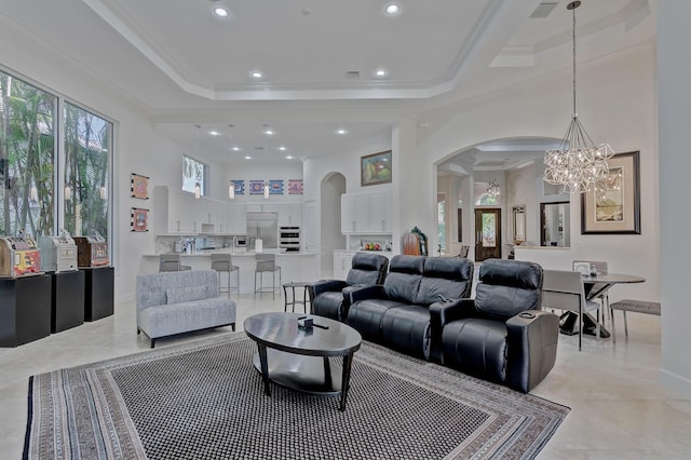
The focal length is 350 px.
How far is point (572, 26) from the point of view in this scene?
4727 millimetres

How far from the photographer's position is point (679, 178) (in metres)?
2.85

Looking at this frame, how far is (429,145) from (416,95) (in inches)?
49.0

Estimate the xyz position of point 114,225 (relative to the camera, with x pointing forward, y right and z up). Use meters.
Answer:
(6.23, -4.10, 0.09)

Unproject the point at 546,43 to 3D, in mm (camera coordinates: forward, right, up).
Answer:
(5148, 2956, 2734)

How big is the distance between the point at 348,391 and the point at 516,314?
1675 millimetres

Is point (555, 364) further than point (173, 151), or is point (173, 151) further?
point (173, 151)

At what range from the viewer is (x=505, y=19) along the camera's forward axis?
4062 millimetres

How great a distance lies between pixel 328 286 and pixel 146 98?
4.96 meters

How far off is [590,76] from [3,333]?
846 centimetres

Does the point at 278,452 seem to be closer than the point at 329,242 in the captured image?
Yes

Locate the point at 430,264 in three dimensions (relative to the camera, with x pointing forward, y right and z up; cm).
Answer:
(412, 100, -40)

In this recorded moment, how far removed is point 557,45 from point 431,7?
231 centimetres

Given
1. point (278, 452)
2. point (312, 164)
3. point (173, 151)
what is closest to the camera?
point (278, 452)

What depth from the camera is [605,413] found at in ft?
8.24

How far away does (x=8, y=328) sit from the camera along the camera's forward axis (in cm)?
393

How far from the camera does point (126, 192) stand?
6.49 meters

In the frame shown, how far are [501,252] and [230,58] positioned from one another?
11.2m

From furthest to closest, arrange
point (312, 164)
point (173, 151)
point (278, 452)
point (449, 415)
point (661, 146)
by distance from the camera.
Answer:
point (312, 164), point (173, 151), point (661, 146), point (449, 415), point (278, 452)

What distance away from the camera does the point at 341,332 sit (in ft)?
9.57

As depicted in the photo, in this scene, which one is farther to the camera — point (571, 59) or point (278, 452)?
point (571, 59)

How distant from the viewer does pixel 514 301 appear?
3289 mm

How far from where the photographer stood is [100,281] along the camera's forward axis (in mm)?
5309
